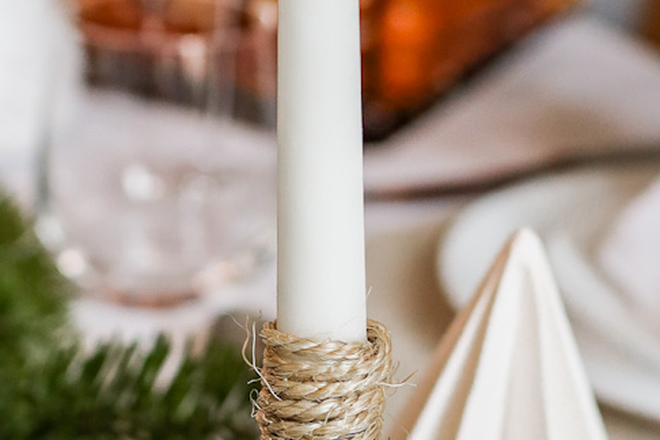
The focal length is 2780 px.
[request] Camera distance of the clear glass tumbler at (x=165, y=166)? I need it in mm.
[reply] 845
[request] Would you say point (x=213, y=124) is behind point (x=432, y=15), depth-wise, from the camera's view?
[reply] no
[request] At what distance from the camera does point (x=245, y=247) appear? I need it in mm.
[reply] 850
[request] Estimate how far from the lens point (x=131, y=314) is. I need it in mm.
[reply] 826
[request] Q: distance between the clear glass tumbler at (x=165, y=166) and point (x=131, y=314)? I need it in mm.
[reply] 51
